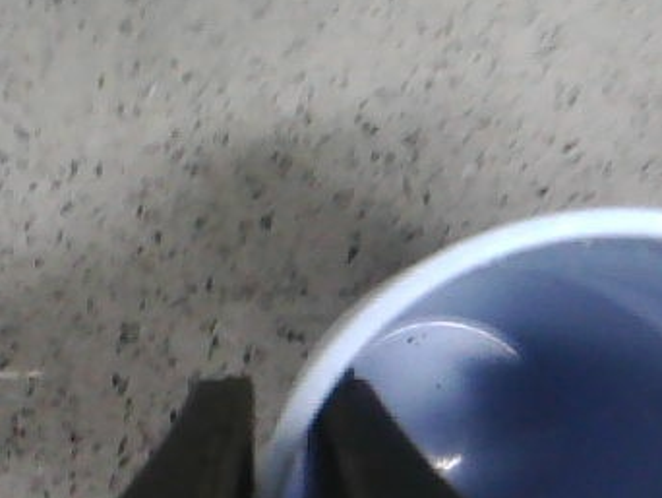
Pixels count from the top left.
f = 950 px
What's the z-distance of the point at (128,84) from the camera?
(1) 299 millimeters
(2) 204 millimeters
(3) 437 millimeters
2
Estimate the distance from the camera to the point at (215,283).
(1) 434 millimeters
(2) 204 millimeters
2
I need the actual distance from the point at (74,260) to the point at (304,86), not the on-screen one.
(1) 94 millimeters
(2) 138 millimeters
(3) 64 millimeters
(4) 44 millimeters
3
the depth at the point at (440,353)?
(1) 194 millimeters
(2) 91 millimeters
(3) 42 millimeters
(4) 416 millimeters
1
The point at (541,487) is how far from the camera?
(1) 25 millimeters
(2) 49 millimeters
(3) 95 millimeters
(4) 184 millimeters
4
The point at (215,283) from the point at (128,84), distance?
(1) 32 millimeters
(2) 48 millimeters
2
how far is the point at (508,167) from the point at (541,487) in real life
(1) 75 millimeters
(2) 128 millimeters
1
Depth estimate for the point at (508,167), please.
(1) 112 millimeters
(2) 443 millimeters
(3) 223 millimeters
3
